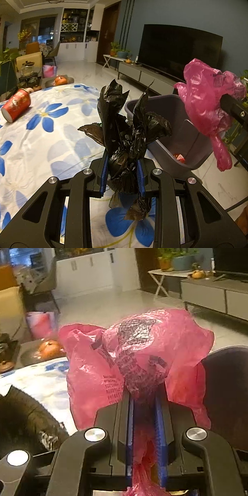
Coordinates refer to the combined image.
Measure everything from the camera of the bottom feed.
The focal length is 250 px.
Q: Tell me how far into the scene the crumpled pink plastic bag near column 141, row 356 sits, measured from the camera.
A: That's 12.2 cm.
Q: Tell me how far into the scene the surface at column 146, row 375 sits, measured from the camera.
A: That's 12.2 cm.
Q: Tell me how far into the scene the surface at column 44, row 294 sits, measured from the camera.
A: That's 359.8 cm.
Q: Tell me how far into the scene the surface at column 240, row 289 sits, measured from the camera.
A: That's 157.9 cm.
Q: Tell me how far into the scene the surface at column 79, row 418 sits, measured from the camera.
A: That's 15.0 cm.
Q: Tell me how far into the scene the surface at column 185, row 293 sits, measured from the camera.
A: That's 227.3 cm.
